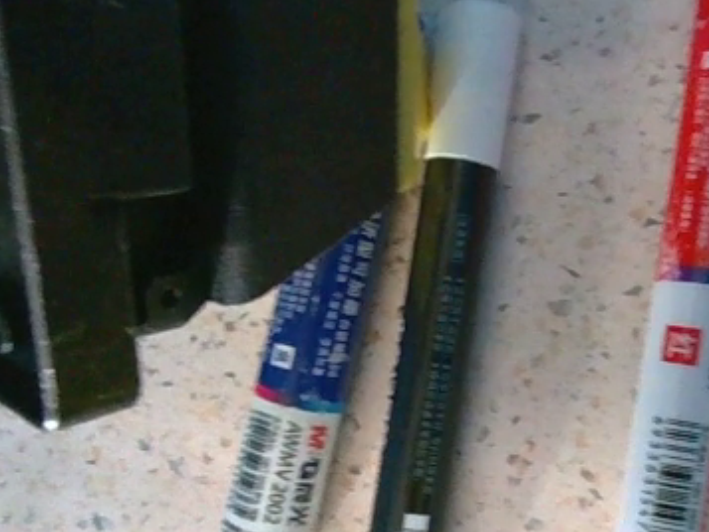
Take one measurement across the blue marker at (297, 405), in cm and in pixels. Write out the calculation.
True span ≈ 1.9 cm
Opposite edges: (254, 395), (343, 416)
Span in pixels = √((343 - 254)² + (416 - 395)²) = 91 px
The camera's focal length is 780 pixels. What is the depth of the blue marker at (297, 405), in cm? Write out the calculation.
Distance = focal length · true span / span in pixels = 780 · 1.9 / 91 = 16.3 cm
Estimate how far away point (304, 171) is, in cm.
11.3
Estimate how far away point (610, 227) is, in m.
0.150
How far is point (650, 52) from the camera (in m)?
0.148
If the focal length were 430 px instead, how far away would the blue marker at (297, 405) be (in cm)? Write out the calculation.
Distance = focal length · true span / span in pixels = 430 · 1.9 / 91 = 9.0 cm
